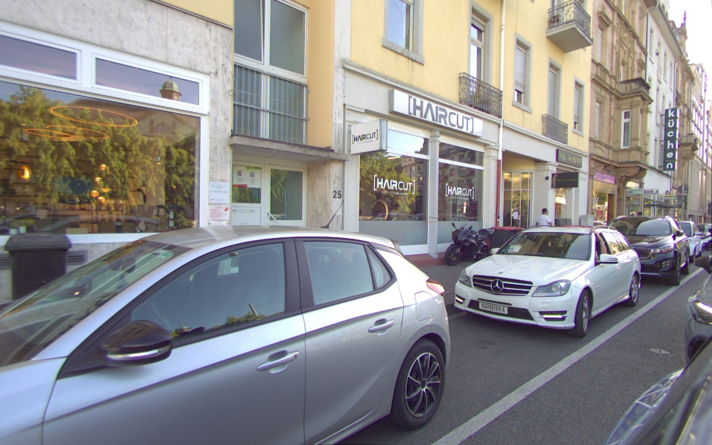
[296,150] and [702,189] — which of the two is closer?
[296,150]

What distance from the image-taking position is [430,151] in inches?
400

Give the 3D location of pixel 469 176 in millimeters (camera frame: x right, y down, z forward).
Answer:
(3860, -1325, 12037)

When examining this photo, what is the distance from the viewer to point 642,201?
25.3 m

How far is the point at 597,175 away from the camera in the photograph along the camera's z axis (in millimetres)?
18770

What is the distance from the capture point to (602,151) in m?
19.3

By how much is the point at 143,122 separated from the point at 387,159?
9.65m

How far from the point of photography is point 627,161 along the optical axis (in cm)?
2079

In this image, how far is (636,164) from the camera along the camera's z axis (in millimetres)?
20621

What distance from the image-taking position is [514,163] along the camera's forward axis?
15406mm

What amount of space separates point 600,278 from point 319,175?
212 inches

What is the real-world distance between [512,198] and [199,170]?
15458 millimetres

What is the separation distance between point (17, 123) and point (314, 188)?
10.8 m

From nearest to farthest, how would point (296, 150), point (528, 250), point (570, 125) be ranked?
point (528, 250)
point (296, 150)
point (570, 125)

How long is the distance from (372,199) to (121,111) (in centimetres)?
1070

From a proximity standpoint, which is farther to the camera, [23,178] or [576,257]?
[23,178]

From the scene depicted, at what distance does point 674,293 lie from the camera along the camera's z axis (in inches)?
302

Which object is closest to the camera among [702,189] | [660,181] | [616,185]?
[616,185]

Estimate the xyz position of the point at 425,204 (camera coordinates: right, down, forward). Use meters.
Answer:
(2.07, -0.37, 10.35)

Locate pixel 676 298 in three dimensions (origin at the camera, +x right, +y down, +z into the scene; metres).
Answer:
(6.25, 1.49, 7.08)

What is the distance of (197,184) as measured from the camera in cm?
616

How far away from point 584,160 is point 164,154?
17.8 metres

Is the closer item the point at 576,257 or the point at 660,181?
the point at 576,257
